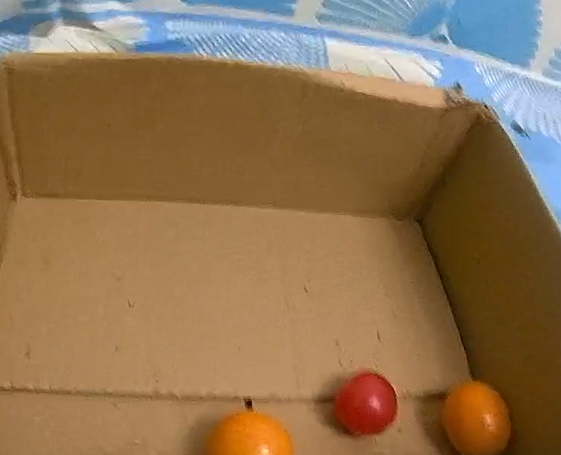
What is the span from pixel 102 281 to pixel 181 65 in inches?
4.86

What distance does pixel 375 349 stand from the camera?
30.7 cm

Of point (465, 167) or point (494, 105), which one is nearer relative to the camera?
point (465, 167)

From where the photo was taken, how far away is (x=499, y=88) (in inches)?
22.78

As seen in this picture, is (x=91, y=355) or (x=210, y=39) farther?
(x=210, y=39)

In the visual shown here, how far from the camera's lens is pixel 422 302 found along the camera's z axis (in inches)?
13.28

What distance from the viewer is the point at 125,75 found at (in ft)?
0.923

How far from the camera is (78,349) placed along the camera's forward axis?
0.265 metres

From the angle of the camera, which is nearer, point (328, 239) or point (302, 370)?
point (302, 370)

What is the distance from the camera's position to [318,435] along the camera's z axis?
0.873 feet

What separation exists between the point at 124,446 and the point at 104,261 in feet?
0.358

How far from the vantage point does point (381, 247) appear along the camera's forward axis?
361 mm

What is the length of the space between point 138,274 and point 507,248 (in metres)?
0.202

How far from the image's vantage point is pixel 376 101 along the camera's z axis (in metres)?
0.310

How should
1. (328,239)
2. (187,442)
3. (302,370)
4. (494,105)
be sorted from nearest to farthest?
1. (187,442)
2. (302,370)
3. (328,239)
4. (494,105)

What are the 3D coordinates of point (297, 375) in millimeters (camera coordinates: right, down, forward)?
(10, 75, 286)

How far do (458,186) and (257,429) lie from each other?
0.200 metres

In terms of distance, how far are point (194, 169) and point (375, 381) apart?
0.521 ft

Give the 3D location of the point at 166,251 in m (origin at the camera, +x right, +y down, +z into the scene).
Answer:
(-0.065, 0.013, 0.320)

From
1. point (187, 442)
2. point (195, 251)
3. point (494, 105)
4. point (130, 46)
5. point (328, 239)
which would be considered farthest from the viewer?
point (494, 105)

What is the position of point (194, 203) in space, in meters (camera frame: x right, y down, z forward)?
(-0.053, -0.015, 0.349)

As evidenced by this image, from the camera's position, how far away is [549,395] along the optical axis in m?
0.246

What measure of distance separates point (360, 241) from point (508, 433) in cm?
15.1
